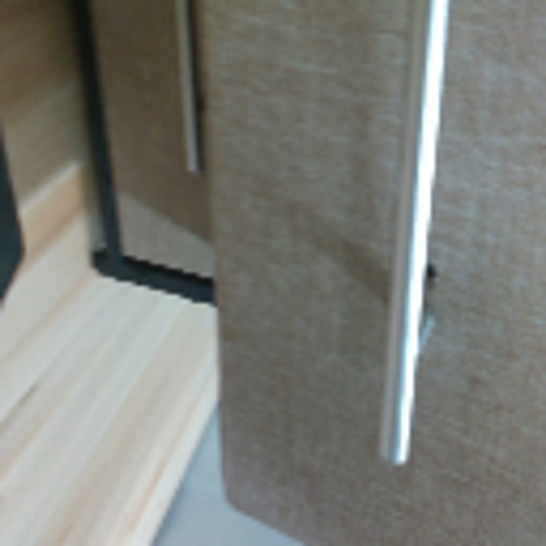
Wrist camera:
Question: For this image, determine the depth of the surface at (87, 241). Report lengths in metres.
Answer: Around 0.517 m.

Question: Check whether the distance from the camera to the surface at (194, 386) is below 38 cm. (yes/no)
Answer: No.

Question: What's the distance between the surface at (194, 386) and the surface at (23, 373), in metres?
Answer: Around 0.361 m.

